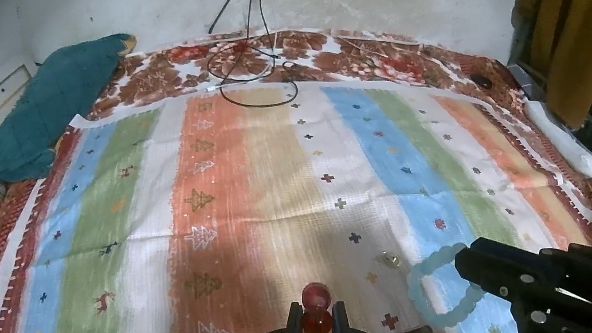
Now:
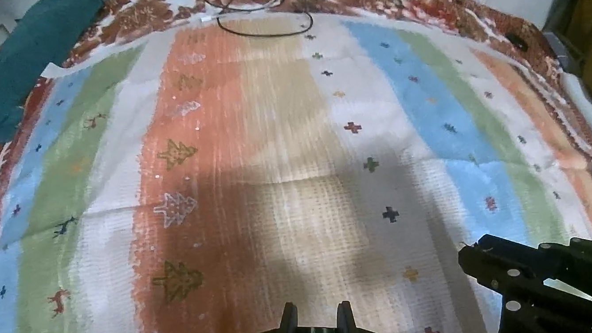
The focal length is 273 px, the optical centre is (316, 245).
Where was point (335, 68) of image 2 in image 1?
[315, 131]
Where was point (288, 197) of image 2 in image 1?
[281, 229]
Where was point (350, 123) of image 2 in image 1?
[326, 175]
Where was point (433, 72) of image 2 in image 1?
[396, 125]
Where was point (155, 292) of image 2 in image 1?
[188, 291]
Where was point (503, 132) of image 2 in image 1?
[456, 167]
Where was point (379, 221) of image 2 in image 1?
[347, 243]
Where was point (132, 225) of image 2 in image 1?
[168, 248]
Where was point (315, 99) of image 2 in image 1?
[300, 158]
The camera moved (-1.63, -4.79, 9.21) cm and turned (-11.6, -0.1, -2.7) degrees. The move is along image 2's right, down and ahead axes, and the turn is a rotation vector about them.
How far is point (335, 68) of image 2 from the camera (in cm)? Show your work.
In image 1: (315, 131)
Lens distortion: too large to triangulate
Depth by eye ~ 32.7 cm
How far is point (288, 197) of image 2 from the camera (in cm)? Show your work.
In image 1: (281, 229)
Lens distortion: small
Without the rotation = (281, 229) rotated by (11.6, 0.1, 2.7) degrees = (282, 170)
Disparity in y = 170 - 197 = -27 px
Pixels from centre = 170 - 245 = -75 px
Depth = (focal length * move down - pixels from centre * move ahead) / disparity = (273 * (-4.79) - (-75) * 9.21) / (-27) = (-1307.67 - (-690.75)) / (-27) = -616.92 / (-27) = 22.8 cm
